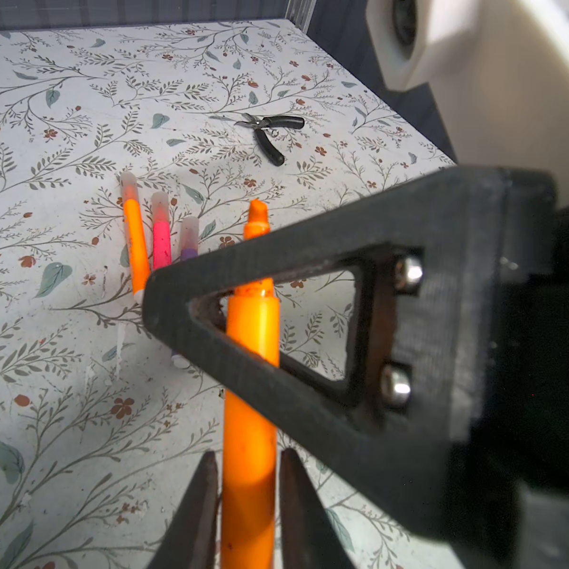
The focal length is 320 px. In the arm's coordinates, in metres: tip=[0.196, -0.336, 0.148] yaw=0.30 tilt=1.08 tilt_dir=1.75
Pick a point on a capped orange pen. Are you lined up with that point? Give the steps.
Capped orange pen: pixel (135, 241)
Going straight down, the gripper lands at: (245, 469)
Offset right in the image ≈ -0.069 m
Offset up in the image ≈ 0.173 m
Image right, in the arm's axes = (cos(yaw), sin(yaw)) = (cos(0.30), sin(0.30)) = (0.955, 0.296)
Image up, in the arm's axes = (-sin(yaw), cos(yaw)) = (-0.296, 0.955)
Move = offset right × image right + offset up × image up = -0.069 × (0.955, 0.296) + 0.173 × (-0.296, 0.955) = (-0.117, 0.145) m
Goal = tip + move = (0.196, -0.336) + (-0.117, 0.145) = (0.079, -0.191) m
Length of the move = √((-0.117)² + 0.145²) = 0.186 m
Lined up (within 0.02 m)? 0.186 ≥ 0.02, so no
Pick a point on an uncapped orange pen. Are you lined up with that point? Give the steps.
Uncapped orange pen: pixel (251, 344)
Going straight down, the gripper lands at: (245, 469)
Offset right in the image ≈ -0.005 m
Offset up in the image ≈ 0.024 m
Image right, in the arm's axes = (cos(yaw), sin(yaw)) = (cos(0.30), sin(0.30)) = (0.955, 0.296)
Image up, in the arm's axes = (-sin(yaw), cos(yaw)) = (-0.296, 0.955)
Move = offset right × image right + offset up × image up = -0.005 × (0.955, 0.296) + 0.024 × (-0.296, 0.955) = (-0.012, 0.021) m
Goal = tip + move = (0.196, -0.336) + (-0.012, 0.021) = (0.184, -0.315) m
Length of the move = √((-0.012)² + 0.021²) = 0.024 m
Lined up (within 0.02 m)? 0.024 ≥ 0.02, so no
